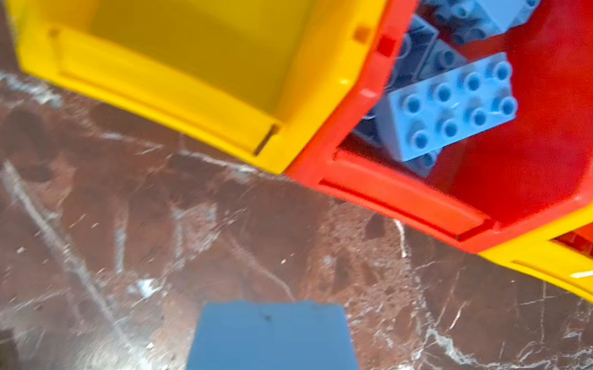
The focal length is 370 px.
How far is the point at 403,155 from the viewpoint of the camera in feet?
0.592

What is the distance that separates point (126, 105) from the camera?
15.7 centimetres

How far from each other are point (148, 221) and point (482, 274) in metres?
0.220

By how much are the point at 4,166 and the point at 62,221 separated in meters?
0.037

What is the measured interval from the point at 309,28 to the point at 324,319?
153mm

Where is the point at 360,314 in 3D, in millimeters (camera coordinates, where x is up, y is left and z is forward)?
(-77, -40, 241)

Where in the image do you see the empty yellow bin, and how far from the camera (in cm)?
(158, 99), 15.5 cm

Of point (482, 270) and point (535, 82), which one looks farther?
point (482, 270)

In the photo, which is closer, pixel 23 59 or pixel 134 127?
pixel 23 59

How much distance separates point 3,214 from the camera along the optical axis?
0.583ft

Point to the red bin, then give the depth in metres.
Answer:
[405, 197], 0.192 metres

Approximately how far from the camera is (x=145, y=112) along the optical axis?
0.159m

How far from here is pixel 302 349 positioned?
0.243ft

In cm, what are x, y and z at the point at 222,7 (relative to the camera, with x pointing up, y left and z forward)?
(8.6, 3.9, 18.8)

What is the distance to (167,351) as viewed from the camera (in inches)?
8.29

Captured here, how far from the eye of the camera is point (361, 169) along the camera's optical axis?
0.179m

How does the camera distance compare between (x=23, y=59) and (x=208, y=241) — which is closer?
(x=23, y=59)

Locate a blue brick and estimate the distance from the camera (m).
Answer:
(269,351), 0.073 m

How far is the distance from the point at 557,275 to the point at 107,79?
0.263 metres

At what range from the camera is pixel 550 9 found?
8.47 inches
